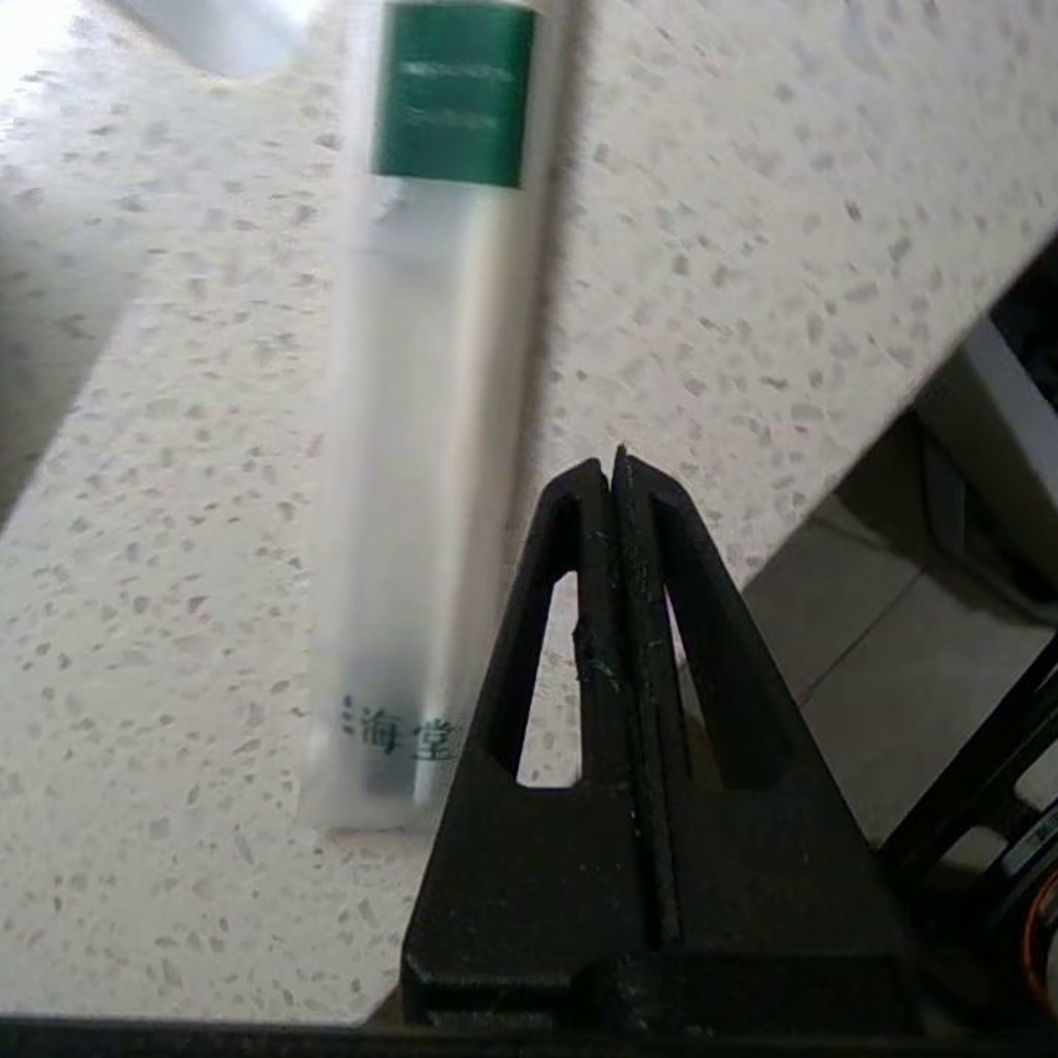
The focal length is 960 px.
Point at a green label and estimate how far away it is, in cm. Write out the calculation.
Location: (454, 60)
Opposite edges: (383, 83), (526, 97)
Size in the image = sqrt((526 - 383)^2 + (97 - 83)^2) = 144 px
Actual size: about 2.5 cm
Depth = focal length * actual size / size in the image = 960 * 2.5 / 144 = 16.7 cm
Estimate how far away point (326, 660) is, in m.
0.190
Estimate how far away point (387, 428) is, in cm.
17.6
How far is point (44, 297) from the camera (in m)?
0.188
